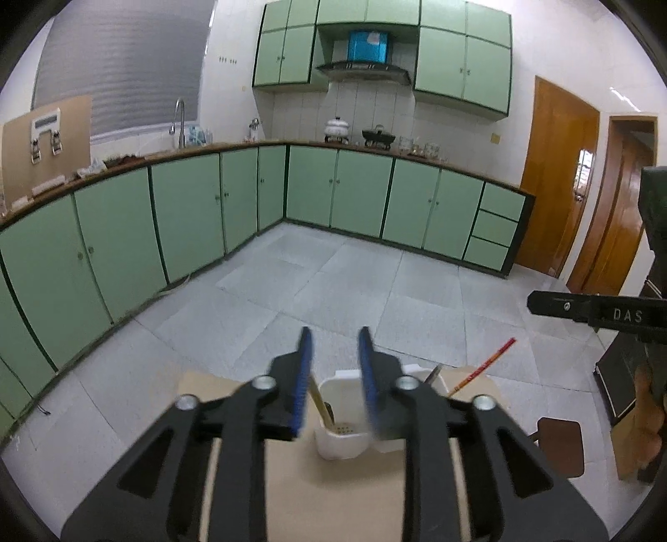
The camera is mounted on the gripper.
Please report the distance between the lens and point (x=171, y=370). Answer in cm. In camera coordinates, point (x=171, y=370) has a depth of 86.9 cm.
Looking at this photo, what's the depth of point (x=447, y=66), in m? In camera coordinates, point (x=447, y=66) has a depth of 1.358 m.
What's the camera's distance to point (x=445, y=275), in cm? Along the camera's viewing axis, point (x=445, y=275) is 184.8 cm out.
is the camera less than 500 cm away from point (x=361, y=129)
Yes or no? yes
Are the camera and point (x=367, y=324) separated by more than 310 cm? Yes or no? no
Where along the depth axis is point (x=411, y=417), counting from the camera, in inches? The camera is separated from point (x=411, y=417) by 2.7 in.
